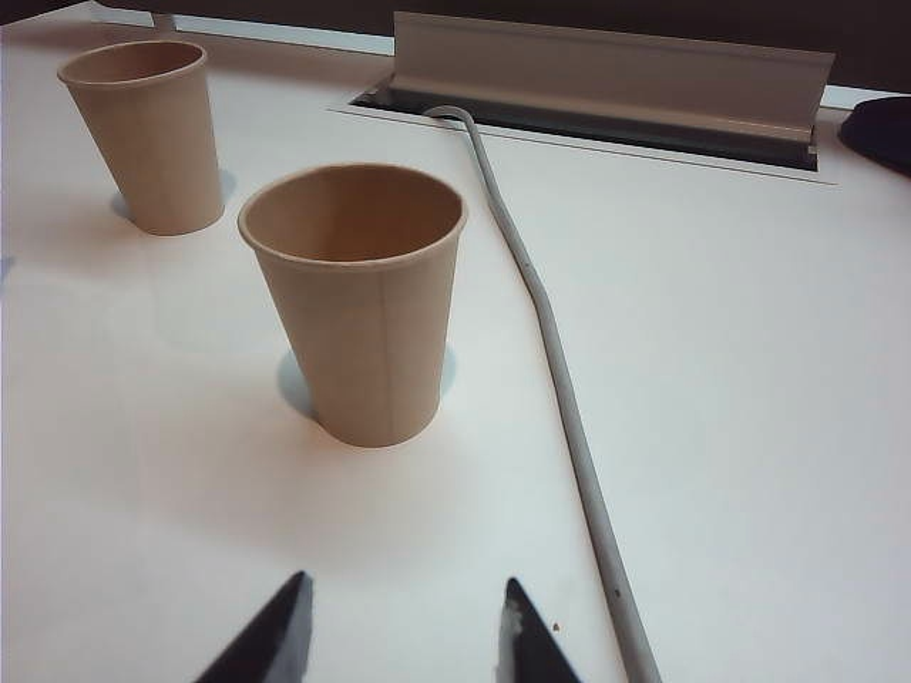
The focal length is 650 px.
Query: Could a parallel gripper set to 0.1 m close around the tan paper cup at (363, 305)?
A) Yes
B) No
Result: A
Query: How long does the tan paper cup at (363, 305) measure from end to end?
A) 0.108 m
B) 0.164 m
C) 0.249 m
D) 0.378 m
Result: A
